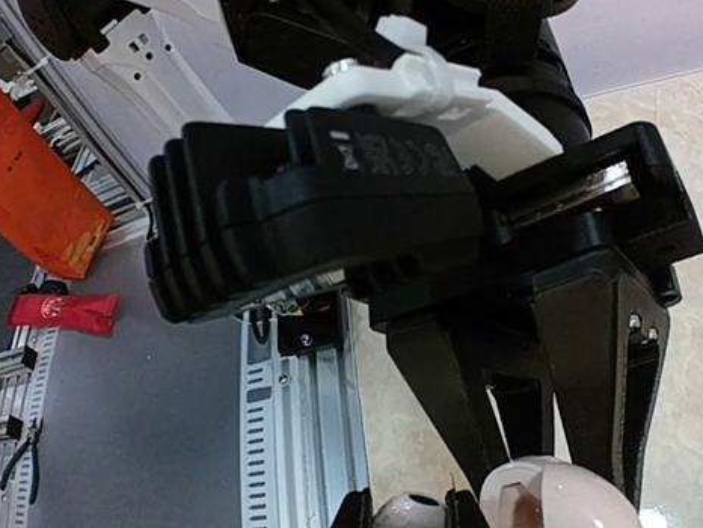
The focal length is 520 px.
- point (x=190, y=132) distance from lens: 6.3 cm.
- point (x=190, y=132) → point (x=392, y=424) length: 42.2 cm.
- which farther point (x=392, y=424) or point (x=82, y=243): Point (x=82, y=243).
- point (x=193, y=352) vs point (x=285, y=516) farther: Point (x=193, y=352).
- point (x=542, y=148) depth: 11.4 cm.
- depth reading for point (x=128, y=144): 67.4 cm.
- measured distance point (x=193, y=352) to point (x=542, y=148): 53.1 cm.
- d(point (x=285, y=516), point (x=128, y=144)): 53.0 cm.
